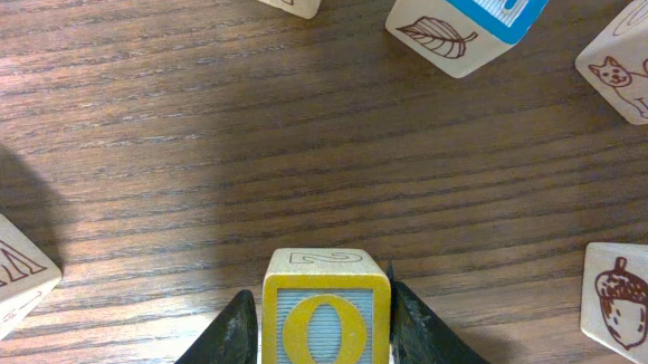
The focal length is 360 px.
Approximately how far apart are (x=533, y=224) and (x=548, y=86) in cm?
4.4

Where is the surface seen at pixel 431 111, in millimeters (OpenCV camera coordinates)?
(34, -22, 115)

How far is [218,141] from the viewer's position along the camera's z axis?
11.1 centimetres

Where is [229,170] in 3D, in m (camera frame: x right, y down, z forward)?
(-0.029, -0.004, 0.111)

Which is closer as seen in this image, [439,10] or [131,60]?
[439,10]

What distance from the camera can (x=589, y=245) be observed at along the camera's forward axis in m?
0.117

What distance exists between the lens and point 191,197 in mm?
111

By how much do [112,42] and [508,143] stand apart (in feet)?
0.417

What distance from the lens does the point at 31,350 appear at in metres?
0.109

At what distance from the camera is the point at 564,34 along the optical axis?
0.383 ft

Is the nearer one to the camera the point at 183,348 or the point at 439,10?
the point at 439,10

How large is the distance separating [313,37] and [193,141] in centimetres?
4.9

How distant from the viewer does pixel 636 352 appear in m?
0.098

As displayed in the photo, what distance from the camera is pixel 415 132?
0.114 meters

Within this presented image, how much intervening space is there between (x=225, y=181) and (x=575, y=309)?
0.120 m

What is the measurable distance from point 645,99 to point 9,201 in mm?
192

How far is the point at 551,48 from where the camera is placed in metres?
0.117

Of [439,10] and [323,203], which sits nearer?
[439,10]

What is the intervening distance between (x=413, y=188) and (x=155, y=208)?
0.080 metres

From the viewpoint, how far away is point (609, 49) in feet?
0.338

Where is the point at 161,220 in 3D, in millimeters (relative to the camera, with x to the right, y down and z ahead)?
(-50, 12, 110)
